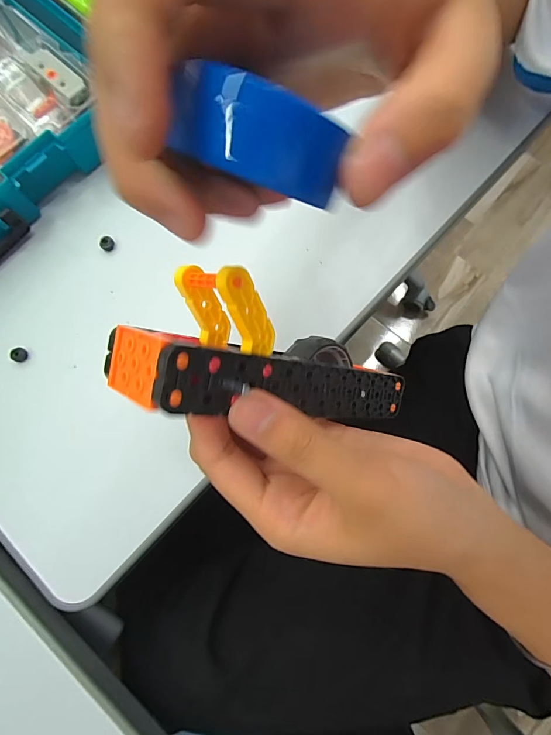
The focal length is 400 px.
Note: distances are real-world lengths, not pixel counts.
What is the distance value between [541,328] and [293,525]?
23.8 centimetres

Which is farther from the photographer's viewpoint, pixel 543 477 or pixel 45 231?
pixel 45 231

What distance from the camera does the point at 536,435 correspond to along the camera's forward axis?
0.905 feet

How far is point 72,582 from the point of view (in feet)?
0.843

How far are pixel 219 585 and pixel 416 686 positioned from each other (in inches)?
6.87

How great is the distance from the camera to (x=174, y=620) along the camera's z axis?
30.3cm

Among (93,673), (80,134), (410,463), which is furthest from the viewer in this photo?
(80,134)

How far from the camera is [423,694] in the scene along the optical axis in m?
0.314

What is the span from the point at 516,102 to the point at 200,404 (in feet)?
1.194

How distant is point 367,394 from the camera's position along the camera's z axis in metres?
0.209

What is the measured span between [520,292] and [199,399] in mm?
280

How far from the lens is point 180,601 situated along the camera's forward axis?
31.4 cm

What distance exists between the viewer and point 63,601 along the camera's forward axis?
0.825 feet

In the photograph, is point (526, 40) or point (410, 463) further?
point (526, 40)

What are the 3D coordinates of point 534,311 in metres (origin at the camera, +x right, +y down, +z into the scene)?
(0.191, -0.041, 0.291)

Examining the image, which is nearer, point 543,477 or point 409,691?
point 543,477

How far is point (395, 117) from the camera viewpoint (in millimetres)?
95

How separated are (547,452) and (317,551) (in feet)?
0.639

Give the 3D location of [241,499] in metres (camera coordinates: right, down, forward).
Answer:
(-0.014, 0.055, 0.167)

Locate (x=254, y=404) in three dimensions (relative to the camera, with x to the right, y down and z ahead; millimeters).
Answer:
(-8, 13, 145)

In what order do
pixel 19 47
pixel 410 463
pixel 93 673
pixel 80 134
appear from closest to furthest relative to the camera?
pixel 410 463 → pixel 93 673 → pixel 80 134 → pixel 19 47

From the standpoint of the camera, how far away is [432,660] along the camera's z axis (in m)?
0.320

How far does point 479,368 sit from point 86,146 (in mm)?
366
